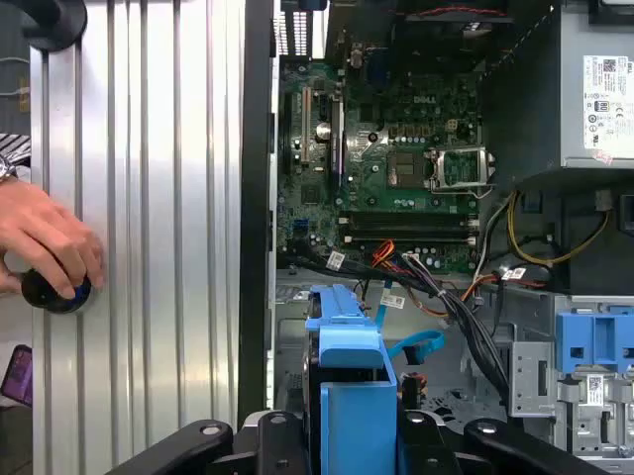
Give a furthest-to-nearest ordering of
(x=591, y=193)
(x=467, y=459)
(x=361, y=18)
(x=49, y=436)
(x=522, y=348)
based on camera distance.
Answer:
(x=49, y=436) → (x=591, y=193) → (x=361, y=18) → (x=522, y=348) → (x=467, y=459)

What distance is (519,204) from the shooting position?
0.47 m

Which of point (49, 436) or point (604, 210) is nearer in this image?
point (604, 210)

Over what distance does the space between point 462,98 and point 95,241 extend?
45.8cm

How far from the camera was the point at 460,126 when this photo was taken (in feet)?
1.49

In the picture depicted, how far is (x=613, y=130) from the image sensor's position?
320 millimetres

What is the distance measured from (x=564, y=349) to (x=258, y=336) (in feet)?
0.77

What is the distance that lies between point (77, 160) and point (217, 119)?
0.570 ft

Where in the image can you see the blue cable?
(416, 346)

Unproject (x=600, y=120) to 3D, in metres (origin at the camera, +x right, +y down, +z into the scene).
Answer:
(0.235, -0.100, 0.319)

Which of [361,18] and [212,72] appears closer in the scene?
[361,18]

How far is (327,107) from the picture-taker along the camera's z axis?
447 mm

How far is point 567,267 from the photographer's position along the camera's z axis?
0.45 meters

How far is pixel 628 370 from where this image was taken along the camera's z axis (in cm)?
30.8

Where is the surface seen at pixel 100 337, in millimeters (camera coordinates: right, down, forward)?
(-254, 114, 463)

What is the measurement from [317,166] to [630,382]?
0.35 meters

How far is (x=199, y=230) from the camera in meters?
0.47

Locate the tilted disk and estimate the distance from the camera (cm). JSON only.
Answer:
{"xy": [352, 387], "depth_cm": 10.6}

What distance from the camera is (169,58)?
0.47m
